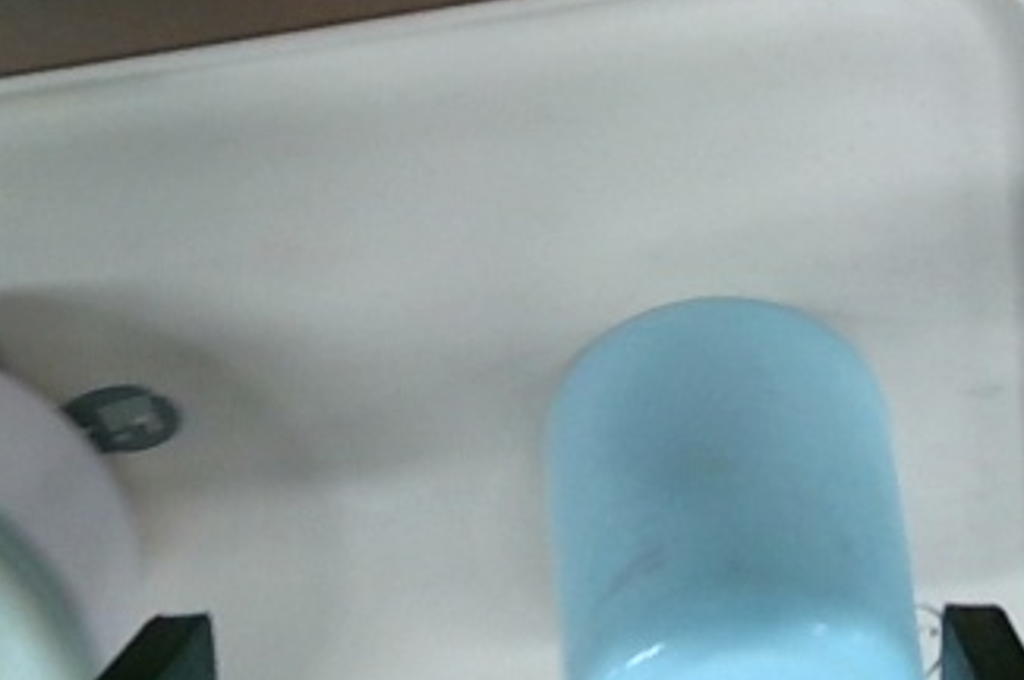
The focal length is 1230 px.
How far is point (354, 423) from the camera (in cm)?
25.8
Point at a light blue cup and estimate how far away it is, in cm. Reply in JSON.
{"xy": [732, 565], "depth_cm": 18.8}
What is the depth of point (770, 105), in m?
0.237
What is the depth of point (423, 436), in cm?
26.0
